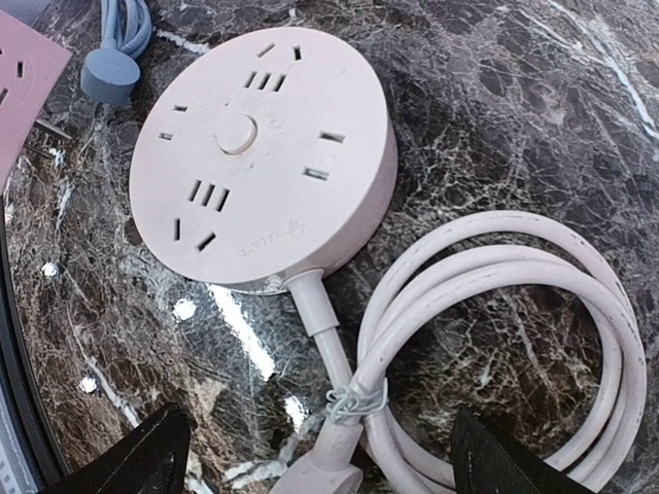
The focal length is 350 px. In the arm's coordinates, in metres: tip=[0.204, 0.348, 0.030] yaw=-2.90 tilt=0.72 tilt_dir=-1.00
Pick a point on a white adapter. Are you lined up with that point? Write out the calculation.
White adapter: at (266, 160)
Where the gripper would land if lowered vertically: (321, 427)
Offset right in the picture: about -0.015 m
Offset up in the picture: about 0.080 m
Picture right, in the arm's axes = (cos(yaw), sin(yaw)) = (cos(-2.90), sin(-2.90)) = (-0.971, -0.239)
Picture up, in the arm's axes = (-sin(yaw), cos(yaw)) = (0.239, -0.971)
Move = offset right * picture right + offset up * picture up = -0.015 * (-0.971, -0.239) + 0.080 * (0.239, -0.971) = (0.034, -0.074) m
New position = tip + move = (0.204, 0.348) + (0.034, -0.074) = (0.238, 0.274) m
Length of the move = sqrt(0.034^2 + (-0.074)^2) = 0.081 m
Lined up (within 0.02 m)? 0.081 >= 0.02, so no
